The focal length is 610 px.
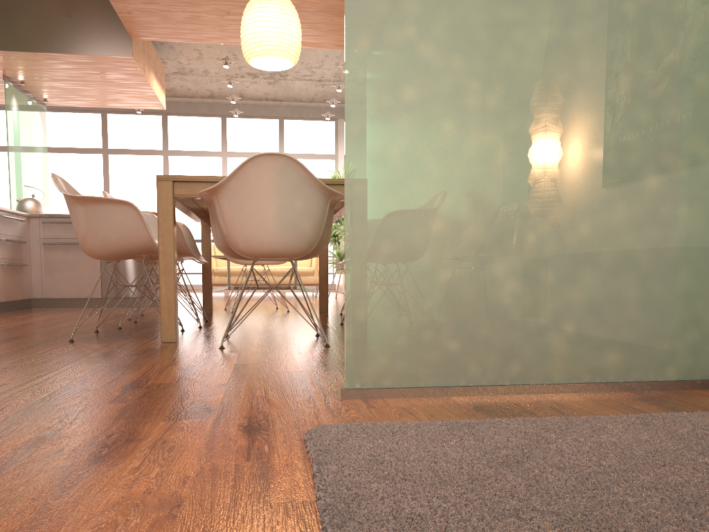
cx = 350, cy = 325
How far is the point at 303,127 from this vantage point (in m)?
11.1

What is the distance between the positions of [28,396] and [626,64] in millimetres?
1907

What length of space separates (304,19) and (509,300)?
520cm

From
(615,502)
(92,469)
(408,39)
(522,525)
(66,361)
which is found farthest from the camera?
(66,361)

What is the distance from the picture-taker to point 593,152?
171 cm

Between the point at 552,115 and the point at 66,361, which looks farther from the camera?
the point at 66,361

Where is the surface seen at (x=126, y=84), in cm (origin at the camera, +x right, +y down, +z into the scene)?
(-272, -293, 742)

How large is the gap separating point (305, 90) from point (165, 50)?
8.54 feet

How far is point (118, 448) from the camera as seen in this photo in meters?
1.21

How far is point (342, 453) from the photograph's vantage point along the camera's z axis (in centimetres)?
110

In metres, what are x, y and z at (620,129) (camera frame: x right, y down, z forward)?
(0.76, -0.55, 1.72)

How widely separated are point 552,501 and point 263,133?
35.9ft

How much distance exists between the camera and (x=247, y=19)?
13.1 ft

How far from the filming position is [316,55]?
340 inches

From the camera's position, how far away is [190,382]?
1.94 meters

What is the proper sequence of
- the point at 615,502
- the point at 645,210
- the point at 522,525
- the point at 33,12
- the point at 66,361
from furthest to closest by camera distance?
the point at 33,12, the point at 66,361, the point at 645,210, the point at 615,502, the point at 522,525

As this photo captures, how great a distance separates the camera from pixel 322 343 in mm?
2988

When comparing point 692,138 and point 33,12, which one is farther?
point 33,12

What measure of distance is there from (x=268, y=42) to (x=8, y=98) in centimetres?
479

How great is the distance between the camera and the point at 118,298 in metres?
6.01

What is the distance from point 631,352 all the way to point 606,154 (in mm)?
573

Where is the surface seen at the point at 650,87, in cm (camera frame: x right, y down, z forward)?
(84, -67, 172)

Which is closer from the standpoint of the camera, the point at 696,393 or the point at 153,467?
the point at 153,467
